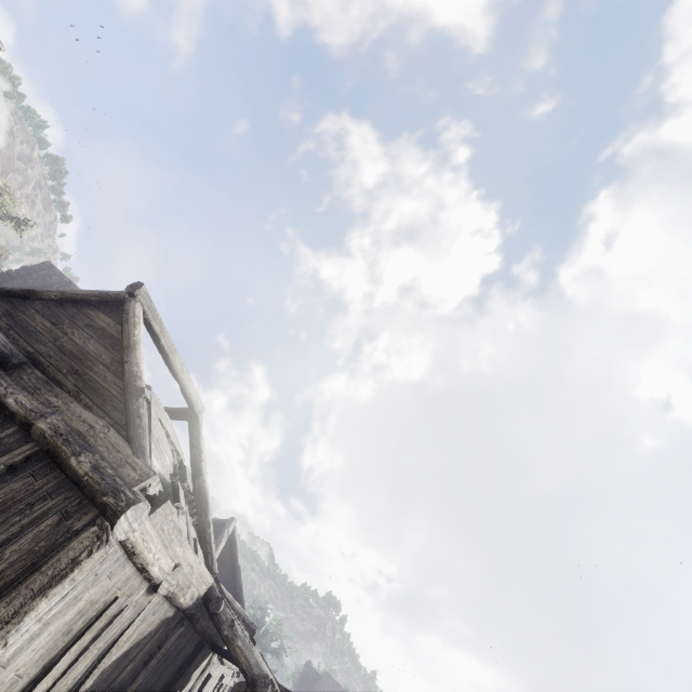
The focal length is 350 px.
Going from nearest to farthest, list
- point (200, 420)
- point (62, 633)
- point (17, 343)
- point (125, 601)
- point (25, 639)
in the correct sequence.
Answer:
point (25, 639)
point (62, 633)
point (125, 601)
point (17, 343)
point (200, 420)

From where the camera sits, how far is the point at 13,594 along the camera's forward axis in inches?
160

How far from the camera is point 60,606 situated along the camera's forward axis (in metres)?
4.32

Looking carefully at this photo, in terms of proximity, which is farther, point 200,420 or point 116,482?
point 200,420

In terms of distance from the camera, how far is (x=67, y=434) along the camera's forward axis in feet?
18.9

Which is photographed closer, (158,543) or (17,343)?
(158,543)

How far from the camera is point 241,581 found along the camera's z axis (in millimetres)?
16188

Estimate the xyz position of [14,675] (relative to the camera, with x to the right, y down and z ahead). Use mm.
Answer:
(-4291, 4263, 4480)

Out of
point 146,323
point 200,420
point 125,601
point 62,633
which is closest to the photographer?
point 62,633

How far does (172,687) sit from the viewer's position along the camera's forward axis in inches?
347

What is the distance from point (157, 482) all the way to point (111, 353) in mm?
3366

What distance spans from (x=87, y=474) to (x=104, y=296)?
4.95 meters

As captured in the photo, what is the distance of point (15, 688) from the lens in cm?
457

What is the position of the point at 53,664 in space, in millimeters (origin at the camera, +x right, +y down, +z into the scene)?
(-4167, 4537, 4930)

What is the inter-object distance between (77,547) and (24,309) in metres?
6.72

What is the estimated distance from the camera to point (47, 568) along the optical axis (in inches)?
169

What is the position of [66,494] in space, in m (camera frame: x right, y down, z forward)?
(-4.13, 2.20, 5.11)

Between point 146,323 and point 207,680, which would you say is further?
point 207,680

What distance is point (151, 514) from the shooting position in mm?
5582

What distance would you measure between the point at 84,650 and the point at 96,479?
2776 mm

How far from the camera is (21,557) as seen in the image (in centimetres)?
440

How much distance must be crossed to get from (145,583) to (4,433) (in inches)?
138

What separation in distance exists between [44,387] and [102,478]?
2753 mm
